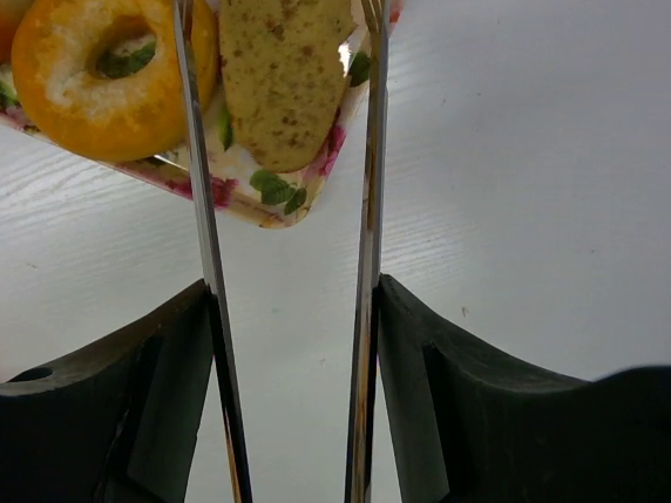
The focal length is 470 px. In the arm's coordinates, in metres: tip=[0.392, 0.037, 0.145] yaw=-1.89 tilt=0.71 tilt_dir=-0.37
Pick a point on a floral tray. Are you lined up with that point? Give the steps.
Floral tray: at (266, 198)
Going straight down, the gripper lands at: (294, 226)
Error right in the image ≈ -0.015 m
Error up in the image ≈ 0.016 m
Image right, in the arm's axes = (cos(yaw), sin(yaw)) = (cos(-1.89), sin(-1.89)) = (-0.314, -0.949)
Image up, in the arm's axes = (-sin(yaw), cos(yaw)) = (0.949, -0.314)
Move = error right · image right + error up · image up = -0.015 · (-0.314, -0.949) + 0.016 · (0.949, -0.314) = (0.020, 0.009) m
Goal = tip + move = (0.392, 0.037) + (0.020, 0.009) = (0.412, 0.046) m
Length of the move = √(0.020² + 0.009²) = 0.022 m
Lined up (within 0.02 m)? 0.022 ≥ 0.02, so no
